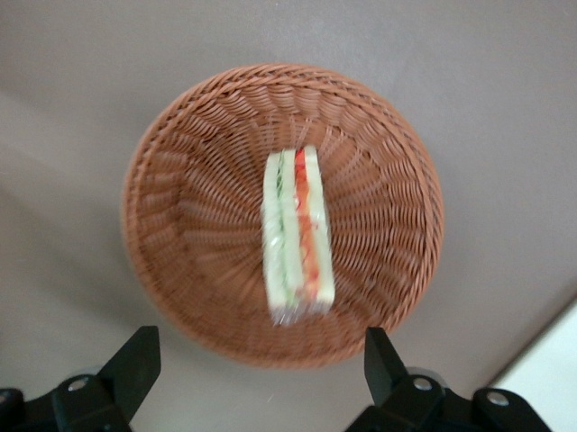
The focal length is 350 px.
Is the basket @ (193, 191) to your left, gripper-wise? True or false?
true

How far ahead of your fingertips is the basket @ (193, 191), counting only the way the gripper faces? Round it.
The basket @ (193, 191) is 21 cm ahead.

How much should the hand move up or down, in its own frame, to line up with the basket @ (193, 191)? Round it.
Move 5 cm up.

